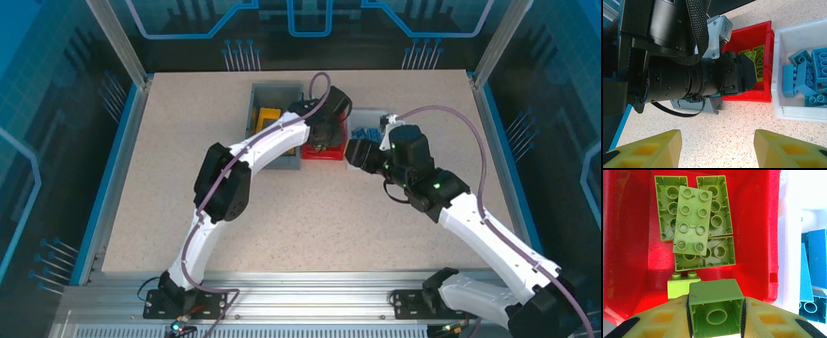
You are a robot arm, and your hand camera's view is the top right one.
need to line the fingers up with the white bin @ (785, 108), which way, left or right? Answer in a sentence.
Horizontally, the white bin @ (785, 108) is offset from the gripper to the right.
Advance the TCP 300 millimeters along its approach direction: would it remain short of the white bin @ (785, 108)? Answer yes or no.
No.
